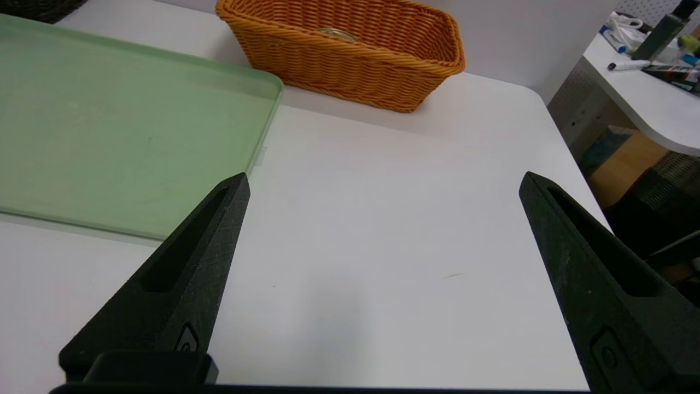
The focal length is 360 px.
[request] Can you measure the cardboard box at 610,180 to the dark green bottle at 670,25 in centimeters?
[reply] about 121.5 cm
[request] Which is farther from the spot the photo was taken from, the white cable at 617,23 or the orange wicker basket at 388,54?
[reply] the white cable
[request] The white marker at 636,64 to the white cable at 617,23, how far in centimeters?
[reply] about 19.4 cm
